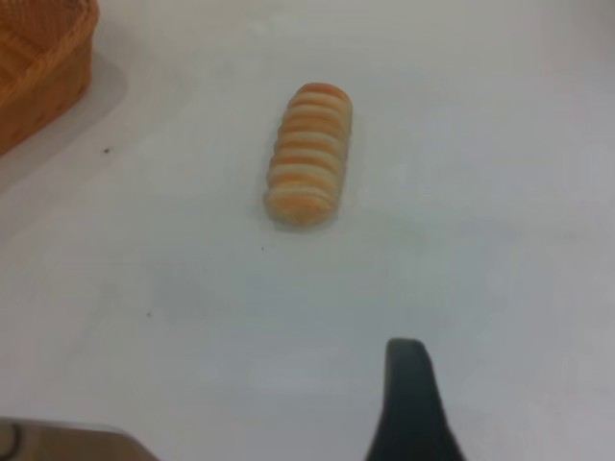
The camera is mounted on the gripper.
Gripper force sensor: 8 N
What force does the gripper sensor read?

The gripper force sensor reads 8 N.

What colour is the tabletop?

The tabletop is white.

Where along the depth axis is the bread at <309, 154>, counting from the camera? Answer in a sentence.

By my estimate, the bread at <309, 154> is 19.4 in from the camera.

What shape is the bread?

Long and rounded, with ridges

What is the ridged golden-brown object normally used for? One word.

Eating

